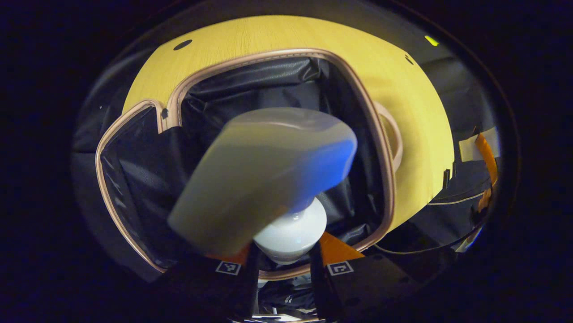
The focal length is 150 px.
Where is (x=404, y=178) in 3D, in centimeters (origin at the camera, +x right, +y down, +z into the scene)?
(27.8, 3.9, 26.9)

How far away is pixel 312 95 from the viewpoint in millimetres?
209

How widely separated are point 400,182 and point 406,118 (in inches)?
7.28

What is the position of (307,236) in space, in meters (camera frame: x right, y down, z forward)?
(0.013, 0.058, 0.091)

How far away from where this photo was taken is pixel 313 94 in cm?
20.9

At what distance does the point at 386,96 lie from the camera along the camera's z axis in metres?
0.247

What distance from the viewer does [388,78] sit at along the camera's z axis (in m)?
0.244

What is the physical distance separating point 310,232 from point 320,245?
23 mm

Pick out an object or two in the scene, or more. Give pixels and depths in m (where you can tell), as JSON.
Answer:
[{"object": "yellow wood-grain counter", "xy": [286, 33]}, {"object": "open suitcase", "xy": [389, 180]}, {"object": "white pump bottle", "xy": [293, 231], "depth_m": 0.093}]

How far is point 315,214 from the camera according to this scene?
0.098 metres

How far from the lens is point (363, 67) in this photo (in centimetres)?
23.6

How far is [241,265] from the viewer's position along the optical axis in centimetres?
7.2

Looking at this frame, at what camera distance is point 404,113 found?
258 millimetres
